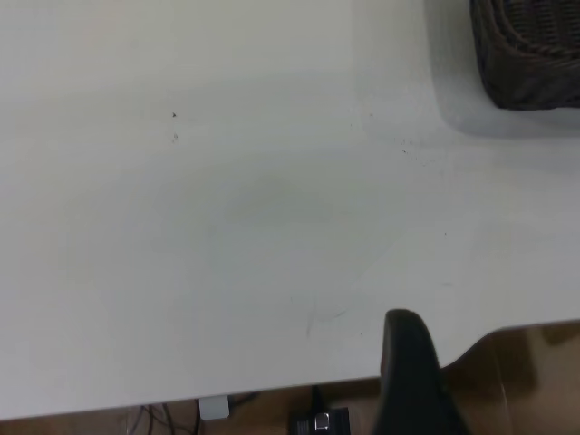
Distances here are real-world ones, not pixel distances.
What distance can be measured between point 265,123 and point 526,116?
0.722ft

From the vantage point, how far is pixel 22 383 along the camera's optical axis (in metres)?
0.40

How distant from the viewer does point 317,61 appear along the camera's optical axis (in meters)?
0.49

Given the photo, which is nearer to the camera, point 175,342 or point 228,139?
point 175,342

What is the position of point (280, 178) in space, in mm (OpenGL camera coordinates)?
(-13, 38, -455)

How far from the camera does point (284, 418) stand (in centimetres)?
120.3

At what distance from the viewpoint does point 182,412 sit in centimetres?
120.8

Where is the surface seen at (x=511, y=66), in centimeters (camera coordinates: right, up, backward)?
(15.4, 11.3, -40.0)

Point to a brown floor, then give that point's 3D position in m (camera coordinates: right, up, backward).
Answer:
(534, 381), at (0.527, -0.348, -1.241)

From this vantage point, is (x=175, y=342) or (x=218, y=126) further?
(x=218, y=126)

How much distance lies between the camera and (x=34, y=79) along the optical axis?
0.49 metres

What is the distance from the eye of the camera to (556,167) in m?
0.46

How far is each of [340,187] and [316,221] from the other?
0.117 feet

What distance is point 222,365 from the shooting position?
40.3 centimetres

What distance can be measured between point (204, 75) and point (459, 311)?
0.956ft

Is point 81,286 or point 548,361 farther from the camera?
point 548,361

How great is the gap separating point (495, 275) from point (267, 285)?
17.3 cm

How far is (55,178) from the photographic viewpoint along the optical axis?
45.7cm
